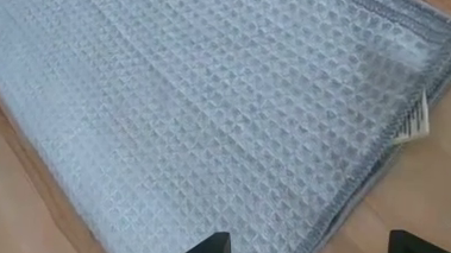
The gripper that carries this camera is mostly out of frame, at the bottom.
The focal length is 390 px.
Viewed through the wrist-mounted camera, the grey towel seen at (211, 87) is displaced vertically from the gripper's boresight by 30 millimeters up.
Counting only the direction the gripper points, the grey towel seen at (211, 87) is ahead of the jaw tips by 125 millimeters.
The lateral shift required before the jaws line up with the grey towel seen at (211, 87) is 47 millimeters to the left.
